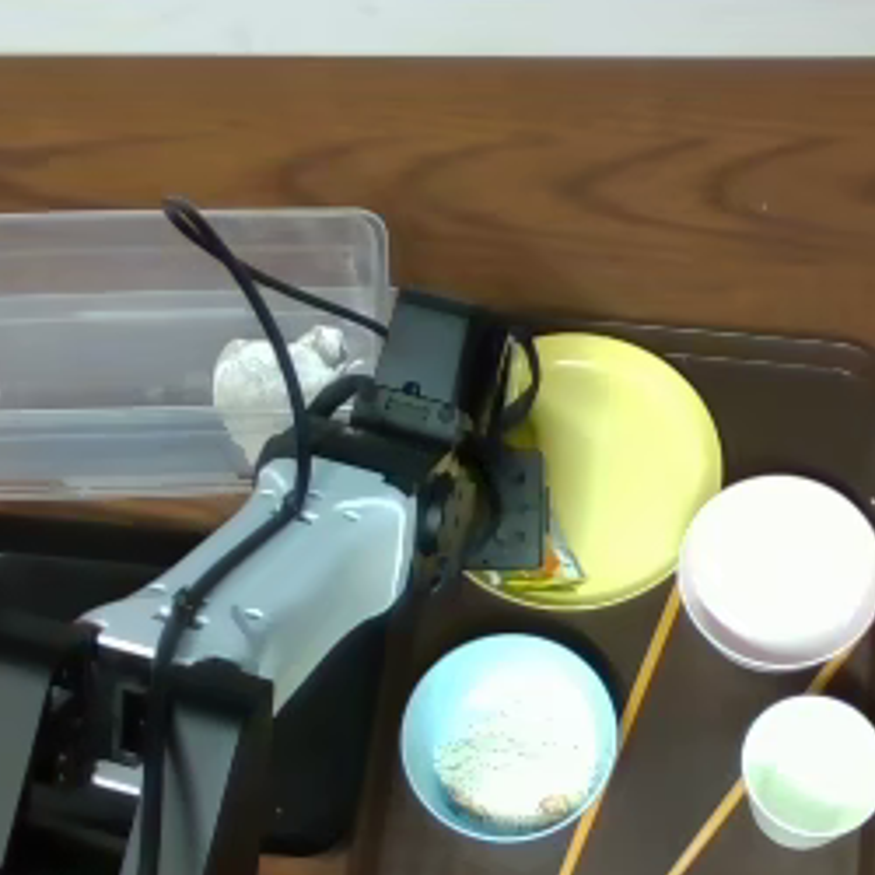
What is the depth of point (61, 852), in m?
0.501
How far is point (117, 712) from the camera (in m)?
0.514
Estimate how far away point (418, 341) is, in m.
0.730
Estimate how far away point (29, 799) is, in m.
0.534
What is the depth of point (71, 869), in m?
0.496
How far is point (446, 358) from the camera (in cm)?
72.8
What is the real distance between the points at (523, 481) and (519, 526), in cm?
2.4
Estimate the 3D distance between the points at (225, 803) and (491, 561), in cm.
38.8
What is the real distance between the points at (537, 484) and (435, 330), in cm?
14.1
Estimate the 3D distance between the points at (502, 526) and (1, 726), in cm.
39.7
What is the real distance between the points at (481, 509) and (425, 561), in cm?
10.5
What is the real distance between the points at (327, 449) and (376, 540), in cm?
6.0
